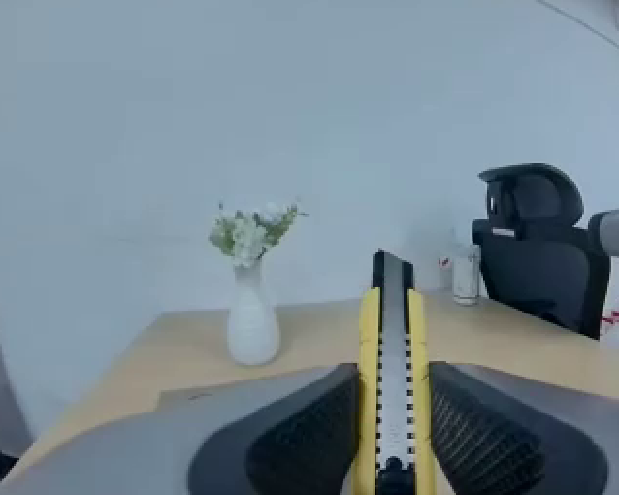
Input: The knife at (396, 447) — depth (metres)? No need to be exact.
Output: 0.10m
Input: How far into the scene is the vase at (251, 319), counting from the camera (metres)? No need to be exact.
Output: 0.56m
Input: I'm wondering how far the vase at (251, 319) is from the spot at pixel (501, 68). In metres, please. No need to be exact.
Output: 1.30m
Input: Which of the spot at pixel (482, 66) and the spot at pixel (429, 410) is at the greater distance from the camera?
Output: The spot at pixel (482, 66)
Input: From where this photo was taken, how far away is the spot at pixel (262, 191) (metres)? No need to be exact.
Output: 0.91m
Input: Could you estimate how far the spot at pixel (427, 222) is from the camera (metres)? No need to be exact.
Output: 0.96m
